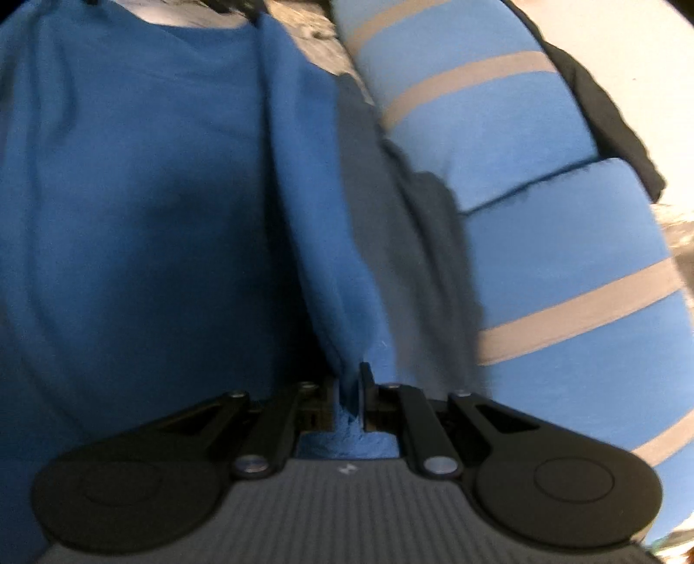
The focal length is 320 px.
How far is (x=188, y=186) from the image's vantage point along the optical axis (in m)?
0.195

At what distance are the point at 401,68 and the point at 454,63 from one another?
8.9 centimetres

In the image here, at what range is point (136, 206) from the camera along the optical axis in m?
0.167

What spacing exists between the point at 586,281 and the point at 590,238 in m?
0.055

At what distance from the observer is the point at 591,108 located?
0.322 metres

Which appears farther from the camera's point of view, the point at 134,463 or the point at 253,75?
the point at 253,75

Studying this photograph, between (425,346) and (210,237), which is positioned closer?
(210,237)

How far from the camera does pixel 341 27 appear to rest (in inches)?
19.22

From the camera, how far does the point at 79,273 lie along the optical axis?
13.5cm

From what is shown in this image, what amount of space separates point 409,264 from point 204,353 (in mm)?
223

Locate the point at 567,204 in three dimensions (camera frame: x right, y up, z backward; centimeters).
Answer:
(28.3, 11.5, -32.9)

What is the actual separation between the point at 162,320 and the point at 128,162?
11.0 cm

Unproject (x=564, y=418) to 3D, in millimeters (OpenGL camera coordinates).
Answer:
(264, -150, -303)

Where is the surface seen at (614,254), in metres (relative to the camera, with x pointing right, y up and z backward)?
(0.329, 0.048, -0.290)

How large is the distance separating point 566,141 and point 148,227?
20.08 inches

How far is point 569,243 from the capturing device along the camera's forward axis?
0.322m

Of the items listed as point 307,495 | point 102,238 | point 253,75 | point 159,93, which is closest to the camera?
point 307,495

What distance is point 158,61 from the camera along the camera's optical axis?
0.182 m

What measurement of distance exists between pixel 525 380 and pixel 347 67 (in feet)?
1.939

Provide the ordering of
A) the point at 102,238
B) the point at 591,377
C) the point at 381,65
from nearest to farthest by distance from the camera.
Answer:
1. the point at 102,238
2. the point at 591,377
3. the point at 381,65

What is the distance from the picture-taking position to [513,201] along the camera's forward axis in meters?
0.373

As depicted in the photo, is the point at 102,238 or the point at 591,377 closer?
the point at 102,238

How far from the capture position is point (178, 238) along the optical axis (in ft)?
0.605
